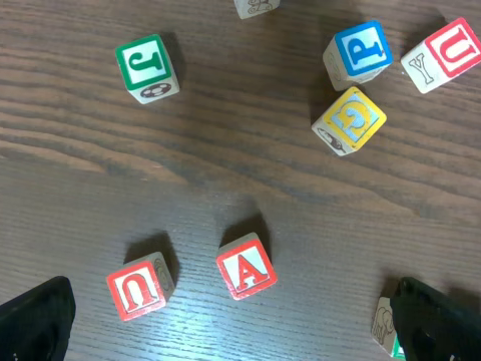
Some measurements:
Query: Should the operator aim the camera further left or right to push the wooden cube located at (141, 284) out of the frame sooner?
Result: right
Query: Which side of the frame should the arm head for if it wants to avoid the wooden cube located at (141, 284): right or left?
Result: right
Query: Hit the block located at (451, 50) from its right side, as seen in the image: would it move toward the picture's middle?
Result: yes
